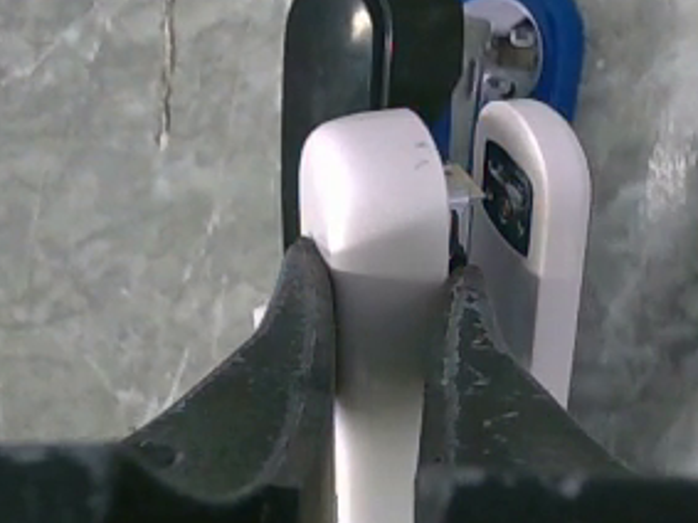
Operator: What's the camera's distance to the point at (435, 395), in cm?
Robot: 9.3 centimetres
Operator: Compute the depth difference, the stapler near (526, 18) minus the point at (292, 378). (in cm)
Robot: 10.7 centimetres
Operator: How much farther off is the point at (102, 35) than the point at (553, 225), in cm?
Robot: 17.6 centimetres
Operator: What's the spatial distance between the stapler near (526, 18) and the point at (553, 225), in cm?
Robot: 7.4 centimetres
